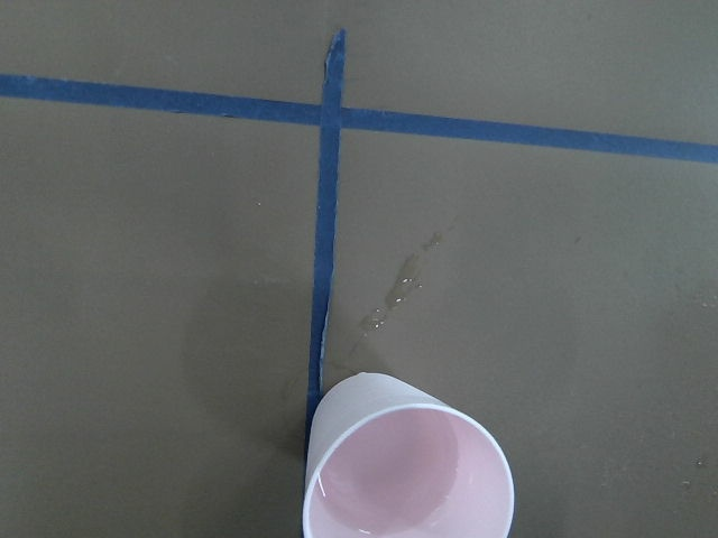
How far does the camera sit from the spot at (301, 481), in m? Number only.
0.262
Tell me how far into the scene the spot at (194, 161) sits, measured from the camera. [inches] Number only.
9.6
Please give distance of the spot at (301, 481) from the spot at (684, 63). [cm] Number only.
30.5
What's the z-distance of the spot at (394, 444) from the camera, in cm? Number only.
26.7
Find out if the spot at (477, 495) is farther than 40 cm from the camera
nope
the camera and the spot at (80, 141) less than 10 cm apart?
nope
